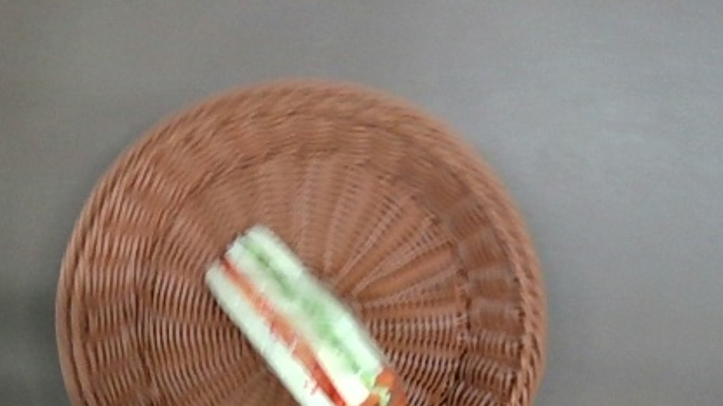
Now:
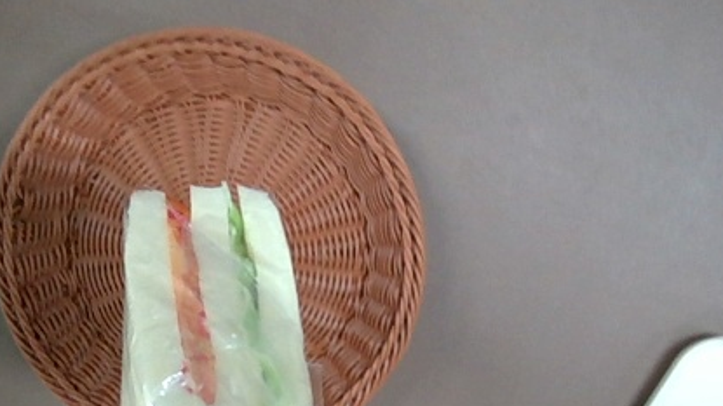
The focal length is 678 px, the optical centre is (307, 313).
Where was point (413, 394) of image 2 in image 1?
out of view
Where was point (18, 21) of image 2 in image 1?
[35, 139]
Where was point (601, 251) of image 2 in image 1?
[712, 210]
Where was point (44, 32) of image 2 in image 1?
[65, 142]
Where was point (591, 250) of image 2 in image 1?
[701, 211]
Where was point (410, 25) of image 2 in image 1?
[446, 30]
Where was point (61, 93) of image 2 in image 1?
[105, 197]
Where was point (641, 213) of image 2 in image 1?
out of view
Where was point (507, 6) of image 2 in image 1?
out of view
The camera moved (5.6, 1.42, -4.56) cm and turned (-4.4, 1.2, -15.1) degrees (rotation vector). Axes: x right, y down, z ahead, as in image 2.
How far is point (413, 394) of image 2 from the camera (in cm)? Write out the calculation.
In image 1: out of view, so can't triangulate
Depth by eye ~ 52.3 cm
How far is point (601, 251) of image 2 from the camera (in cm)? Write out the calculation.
In image 1: (712, 210)
Lens distortion: small
With the camera's turn undone = (712, 210) rotated by (4.4, -1.2, 15.1) degrees = (716, 266)
Shift in x = 716 - 601 = 115 px
Pixels from centre = 716 - 307 = 409 px
Depth = (focal length * move right - pixels from centre * move ahead) / shift = (678 * 5.6 - 409 * (-4.56)) / 115 = (3796.8 - (-1865.04)) / 115 = 5661.84 / 115 = 49.2 cm
